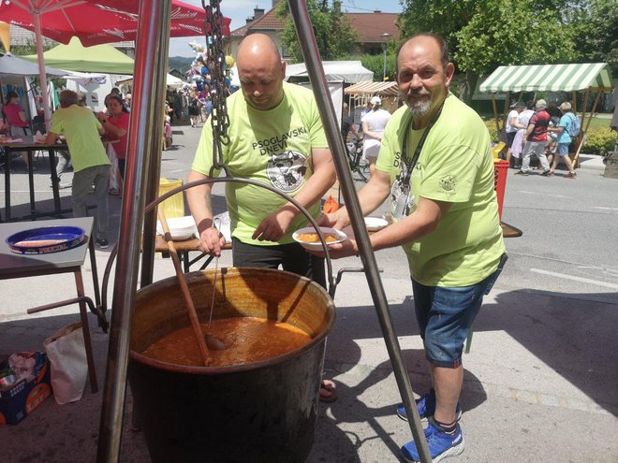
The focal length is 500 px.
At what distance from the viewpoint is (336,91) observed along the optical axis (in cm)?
959

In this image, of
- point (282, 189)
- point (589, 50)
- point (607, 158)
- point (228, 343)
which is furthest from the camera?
point (589, 50)

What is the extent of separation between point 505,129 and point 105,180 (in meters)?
11.2

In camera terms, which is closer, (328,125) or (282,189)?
(328,125)

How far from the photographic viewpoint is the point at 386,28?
63156mm

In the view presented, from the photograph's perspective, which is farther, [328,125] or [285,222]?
[285,222]

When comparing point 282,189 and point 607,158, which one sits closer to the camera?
point 282,189

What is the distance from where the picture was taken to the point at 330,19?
4622 centimetres

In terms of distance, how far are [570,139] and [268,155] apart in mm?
11349

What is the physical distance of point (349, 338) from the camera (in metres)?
3.60

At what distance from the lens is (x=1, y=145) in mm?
6383

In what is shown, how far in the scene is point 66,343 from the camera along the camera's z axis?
9.23ft

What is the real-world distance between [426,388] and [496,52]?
26155 mm

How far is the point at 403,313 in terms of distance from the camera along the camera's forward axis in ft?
13.1

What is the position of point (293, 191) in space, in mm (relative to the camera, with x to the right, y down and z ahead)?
(-76, -198, 2449)

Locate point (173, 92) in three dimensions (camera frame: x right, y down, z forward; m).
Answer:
(-7.61, -7.85, 28.02)

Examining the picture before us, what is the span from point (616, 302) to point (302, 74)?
12296 millimetres

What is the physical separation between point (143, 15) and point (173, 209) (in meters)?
3.36

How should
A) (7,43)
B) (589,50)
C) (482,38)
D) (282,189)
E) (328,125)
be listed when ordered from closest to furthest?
(328,125)
(282,189)
(7,43)
(482,38)
(589,50)

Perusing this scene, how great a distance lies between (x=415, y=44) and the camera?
77.8 inches

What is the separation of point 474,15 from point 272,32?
3391 centimetres

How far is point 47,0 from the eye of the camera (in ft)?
22.2

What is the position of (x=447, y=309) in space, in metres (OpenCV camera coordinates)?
(0.61, 0.34, 2.20)
